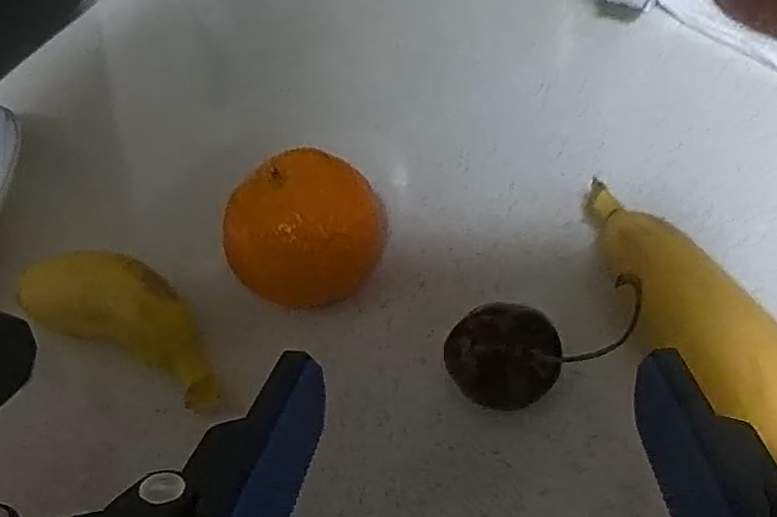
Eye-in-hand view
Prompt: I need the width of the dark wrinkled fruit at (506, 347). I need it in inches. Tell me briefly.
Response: The dark wrinkled fruit at (506, 347) measures 1.1 inches across.

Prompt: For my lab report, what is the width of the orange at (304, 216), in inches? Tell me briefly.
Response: The span of the orange at (304, 216) from edge to edge is 1.8 inches.

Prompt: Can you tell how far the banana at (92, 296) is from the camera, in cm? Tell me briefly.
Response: The distance between the lens and the banana at (92, 296) is 17.0 centimetres.

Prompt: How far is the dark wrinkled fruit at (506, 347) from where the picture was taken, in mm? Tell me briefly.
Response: Along the camera's viewing axis, the dark wrinkled fruit at (506, 347) is 145 millimetres out.

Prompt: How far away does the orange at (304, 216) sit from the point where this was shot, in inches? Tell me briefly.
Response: From the lens, the orange at (304, 216) is about 6.6 inches away.

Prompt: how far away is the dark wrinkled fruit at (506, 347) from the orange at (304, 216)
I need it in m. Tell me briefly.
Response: Straight-line distance, the orange at (304, 216) to the dark wrinkled fruit at (506, 347): 0.065 metres.

